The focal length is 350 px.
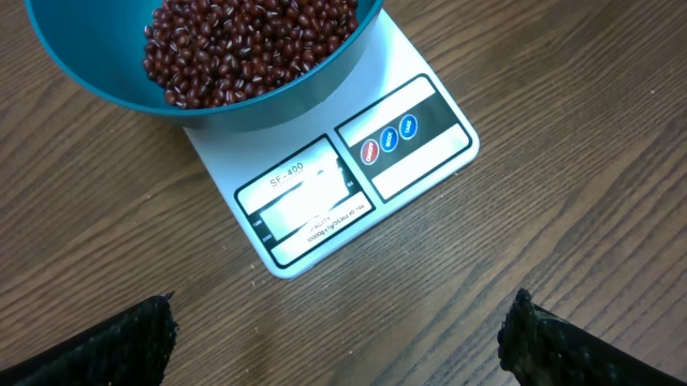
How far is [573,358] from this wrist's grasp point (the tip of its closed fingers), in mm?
54

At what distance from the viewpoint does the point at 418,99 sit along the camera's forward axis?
217mm

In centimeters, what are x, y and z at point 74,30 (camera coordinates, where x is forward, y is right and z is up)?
(16.4, -12.9, 7.8)

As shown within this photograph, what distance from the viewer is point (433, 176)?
21.2 cm

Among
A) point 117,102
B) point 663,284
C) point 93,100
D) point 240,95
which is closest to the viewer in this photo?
point 117,102

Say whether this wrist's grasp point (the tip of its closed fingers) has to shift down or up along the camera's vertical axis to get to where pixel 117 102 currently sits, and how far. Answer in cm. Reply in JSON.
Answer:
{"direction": "up", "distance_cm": 6.9}

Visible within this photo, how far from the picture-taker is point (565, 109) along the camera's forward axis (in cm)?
23.0

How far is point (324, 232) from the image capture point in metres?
0.208

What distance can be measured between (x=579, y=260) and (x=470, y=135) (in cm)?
10.0

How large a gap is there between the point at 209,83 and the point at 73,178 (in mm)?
136

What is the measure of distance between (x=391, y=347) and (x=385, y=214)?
79mm

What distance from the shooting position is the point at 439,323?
208 millimetres

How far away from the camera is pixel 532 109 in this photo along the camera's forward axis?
0.760 ft

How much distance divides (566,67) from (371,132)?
0.476ft

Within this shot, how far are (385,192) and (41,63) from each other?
0.278m

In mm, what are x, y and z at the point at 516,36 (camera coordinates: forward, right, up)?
(243, 121, 111)

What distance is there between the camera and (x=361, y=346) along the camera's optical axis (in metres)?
0.208

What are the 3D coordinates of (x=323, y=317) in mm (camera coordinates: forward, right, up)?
(212, -13, -75)

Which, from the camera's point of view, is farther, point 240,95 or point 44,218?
point 44,218

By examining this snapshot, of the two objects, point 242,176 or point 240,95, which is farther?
point 242,176

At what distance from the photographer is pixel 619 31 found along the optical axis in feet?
0.785

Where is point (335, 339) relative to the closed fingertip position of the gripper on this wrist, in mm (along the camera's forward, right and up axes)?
(114, -5, -54)

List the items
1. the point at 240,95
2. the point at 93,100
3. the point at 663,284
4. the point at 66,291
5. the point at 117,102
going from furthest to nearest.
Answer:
the point at 93,100 > the point at 66,291 > the point at 663,284 > the point at 240,95 > the point at 117,102

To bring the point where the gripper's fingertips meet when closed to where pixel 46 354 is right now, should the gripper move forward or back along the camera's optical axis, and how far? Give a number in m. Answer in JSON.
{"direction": "back", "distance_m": 0.033}

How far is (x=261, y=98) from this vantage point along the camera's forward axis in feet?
0.431

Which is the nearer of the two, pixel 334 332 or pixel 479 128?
pixel 334 332

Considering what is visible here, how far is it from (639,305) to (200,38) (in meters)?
0.295
